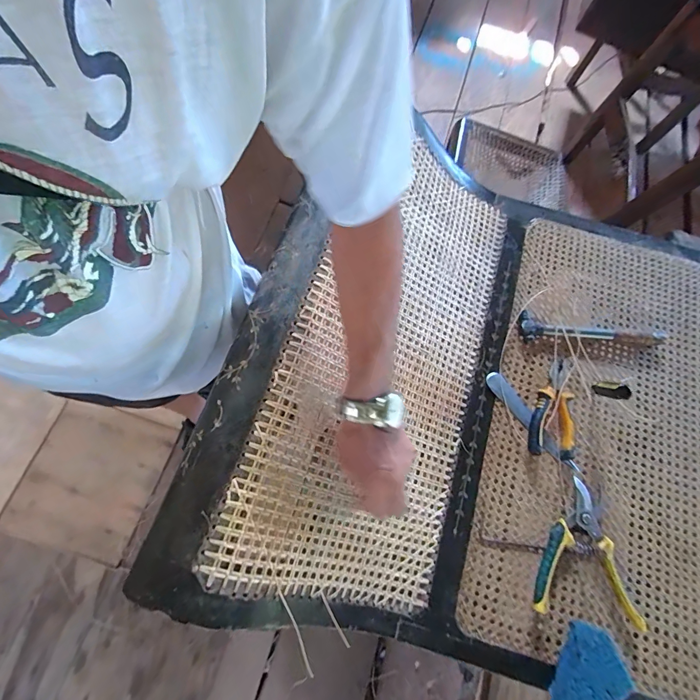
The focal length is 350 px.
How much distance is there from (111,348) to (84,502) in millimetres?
1067

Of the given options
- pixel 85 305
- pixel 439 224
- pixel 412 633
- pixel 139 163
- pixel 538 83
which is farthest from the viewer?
pixel 538 83

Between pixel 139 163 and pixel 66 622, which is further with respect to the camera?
pixel 66 622

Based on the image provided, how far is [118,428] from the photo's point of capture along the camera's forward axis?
3.759ft

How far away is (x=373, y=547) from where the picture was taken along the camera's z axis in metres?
0.461

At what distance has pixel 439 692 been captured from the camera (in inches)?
41.25

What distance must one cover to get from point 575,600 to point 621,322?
0.437 meters

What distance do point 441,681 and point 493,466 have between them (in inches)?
38.24

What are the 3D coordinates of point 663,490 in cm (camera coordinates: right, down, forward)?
(46.2, 20.7, 52.1)

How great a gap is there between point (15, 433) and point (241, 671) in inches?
39.87

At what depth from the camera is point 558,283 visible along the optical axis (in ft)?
2.061

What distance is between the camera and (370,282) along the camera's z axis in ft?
1.175

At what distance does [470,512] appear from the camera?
20.10 inches

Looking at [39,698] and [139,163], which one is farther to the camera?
[39,698]

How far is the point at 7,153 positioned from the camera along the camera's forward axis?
15.7cm

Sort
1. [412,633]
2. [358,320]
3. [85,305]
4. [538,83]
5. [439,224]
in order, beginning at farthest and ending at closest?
1. [538,83]
2. [439,224]
3. [412,633]
4. [358,320]
5. [85,305]

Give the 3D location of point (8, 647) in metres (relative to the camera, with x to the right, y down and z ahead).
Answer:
(-0.917, 0.798, 0.950)

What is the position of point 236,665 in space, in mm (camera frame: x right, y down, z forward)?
(-344, 953, 1068)

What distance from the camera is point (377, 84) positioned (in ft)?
0.778

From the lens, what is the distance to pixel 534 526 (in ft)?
1.665

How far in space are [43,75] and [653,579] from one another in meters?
0.769

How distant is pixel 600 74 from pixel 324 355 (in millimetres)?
2431

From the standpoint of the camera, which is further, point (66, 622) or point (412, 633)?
point (66, 622)
